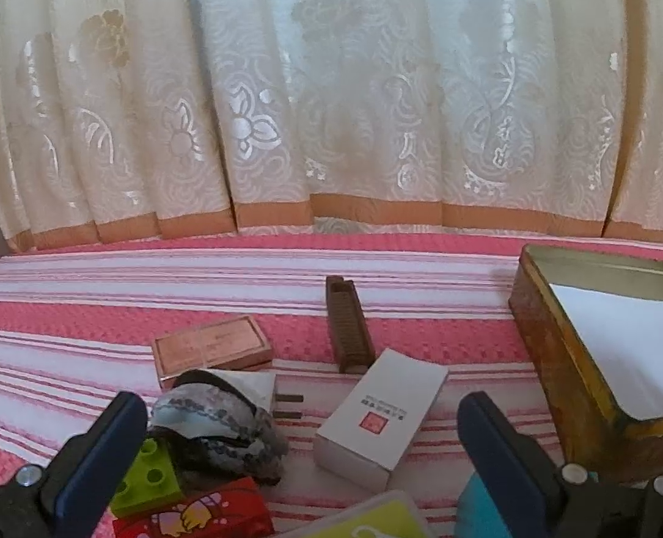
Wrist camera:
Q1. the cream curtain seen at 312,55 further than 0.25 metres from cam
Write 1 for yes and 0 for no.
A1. 1

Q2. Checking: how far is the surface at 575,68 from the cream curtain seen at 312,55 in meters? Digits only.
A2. 0.326

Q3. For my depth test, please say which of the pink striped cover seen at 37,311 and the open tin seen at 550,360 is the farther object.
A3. pink striped cover

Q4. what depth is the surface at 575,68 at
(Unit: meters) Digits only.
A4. 0.342

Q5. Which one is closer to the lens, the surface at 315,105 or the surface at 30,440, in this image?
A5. surface at 30,440

